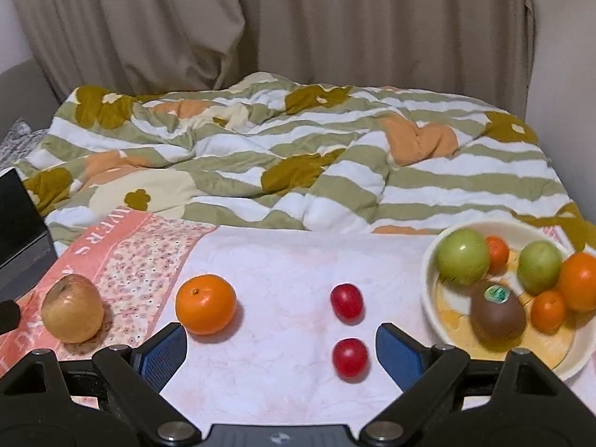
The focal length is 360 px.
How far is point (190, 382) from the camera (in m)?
0.295
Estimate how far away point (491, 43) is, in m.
1.051
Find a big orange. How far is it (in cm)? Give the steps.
Position in the image: (206, 300)
Opposite edges: (175, 304), (236, 304)
Apparent size = 236 - 175 = 61 px
Actual size ~ 5.7 cm
Distance = focal length * actual size / apparent size = 360 * 5.7 / 61 = 33.6 cm
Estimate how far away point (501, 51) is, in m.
1.056
